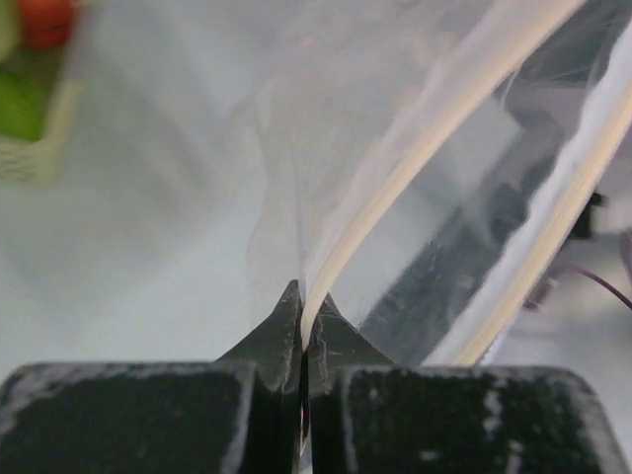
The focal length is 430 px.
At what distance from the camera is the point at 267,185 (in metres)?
0.45

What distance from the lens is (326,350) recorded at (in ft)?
0.29

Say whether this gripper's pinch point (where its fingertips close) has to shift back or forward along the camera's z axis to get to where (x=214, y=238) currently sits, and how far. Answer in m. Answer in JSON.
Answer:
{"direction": "forward", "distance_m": 0.254}

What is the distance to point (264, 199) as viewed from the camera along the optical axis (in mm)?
439

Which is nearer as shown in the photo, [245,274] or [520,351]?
[245,274]

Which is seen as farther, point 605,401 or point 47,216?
point 605,401

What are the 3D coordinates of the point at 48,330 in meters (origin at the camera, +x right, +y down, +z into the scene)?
(-0.206, 0.072, 0.323)

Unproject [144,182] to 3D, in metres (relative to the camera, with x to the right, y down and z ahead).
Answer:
(-0.160, -0.051, 0.394)

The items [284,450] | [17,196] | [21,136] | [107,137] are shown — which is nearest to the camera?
[284,450]

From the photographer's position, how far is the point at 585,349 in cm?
55.7

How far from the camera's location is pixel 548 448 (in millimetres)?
30

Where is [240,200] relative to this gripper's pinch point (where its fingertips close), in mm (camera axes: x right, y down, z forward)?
(-73, -56, 279)

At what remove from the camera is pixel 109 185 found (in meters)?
0.38

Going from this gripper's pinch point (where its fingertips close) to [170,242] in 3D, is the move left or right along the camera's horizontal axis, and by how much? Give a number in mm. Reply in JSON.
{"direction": "left", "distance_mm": 129}

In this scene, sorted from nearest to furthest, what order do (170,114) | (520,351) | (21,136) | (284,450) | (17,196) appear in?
(284,450)
(21,136)
(17,196)
(170,114)
(520,351)

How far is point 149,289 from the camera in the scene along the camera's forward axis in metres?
0.36

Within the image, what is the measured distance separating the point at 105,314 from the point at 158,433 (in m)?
0.35

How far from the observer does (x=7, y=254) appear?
1.078 feet

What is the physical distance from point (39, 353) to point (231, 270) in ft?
0.54

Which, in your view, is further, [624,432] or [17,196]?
[624,432]

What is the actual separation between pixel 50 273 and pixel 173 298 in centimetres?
9.7

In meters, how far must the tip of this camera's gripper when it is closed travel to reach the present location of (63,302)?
0.27

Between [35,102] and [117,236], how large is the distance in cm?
12.2

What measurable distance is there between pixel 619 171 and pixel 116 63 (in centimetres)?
51.1

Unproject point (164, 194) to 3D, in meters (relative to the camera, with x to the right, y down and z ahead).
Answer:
(-0.143, -0.040, 0.397)

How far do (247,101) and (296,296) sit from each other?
39.1 cm

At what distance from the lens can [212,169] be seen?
0.43m
